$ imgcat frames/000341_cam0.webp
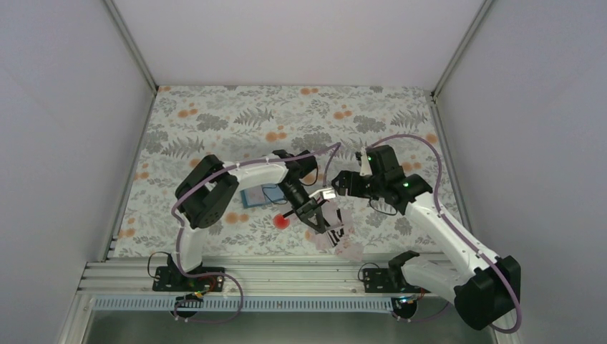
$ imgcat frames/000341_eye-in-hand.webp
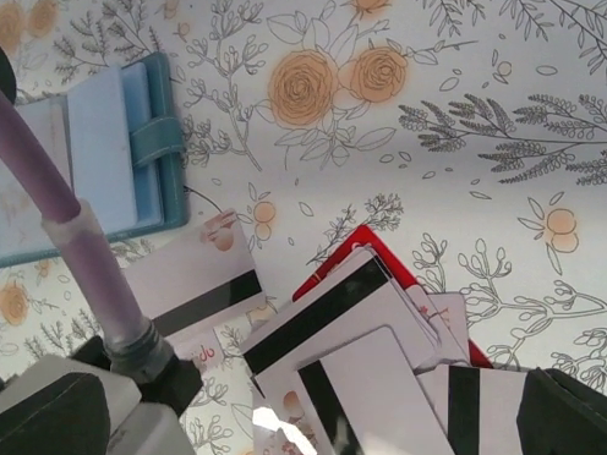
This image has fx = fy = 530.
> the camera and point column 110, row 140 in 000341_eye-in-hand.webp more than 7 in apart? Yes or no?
Yes.
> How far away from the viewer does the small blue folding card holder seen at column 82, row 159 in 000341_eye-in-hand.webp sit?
Around 12.5 in.
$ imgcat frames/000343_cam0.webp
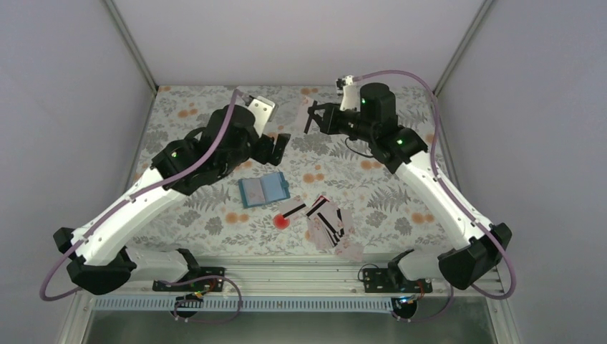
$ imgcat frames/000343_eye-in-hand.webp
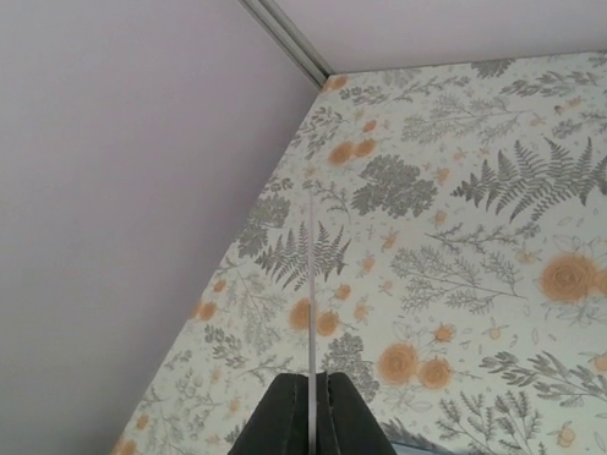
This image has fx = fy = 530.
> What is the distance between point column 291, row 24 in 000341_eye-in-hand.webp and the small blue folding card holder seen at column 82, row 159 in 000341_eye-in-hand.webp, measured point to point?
The distance is about 5.9 in.
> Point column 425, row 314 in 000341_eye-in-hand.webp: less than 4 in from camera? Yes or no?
No.
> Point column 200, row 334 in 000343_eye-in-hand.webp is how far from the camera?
Maybe 28.2 in.
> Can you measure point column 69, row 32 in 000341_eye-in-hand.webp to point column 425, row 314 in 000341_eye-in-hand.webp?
Around 11.6 in.
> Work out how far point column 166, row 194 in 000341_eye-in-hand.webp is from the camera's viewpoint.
Roughly 11.6 in from the viewpoint.
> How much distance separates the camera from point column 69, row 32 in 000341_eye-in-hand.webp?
That's 13.7 in.
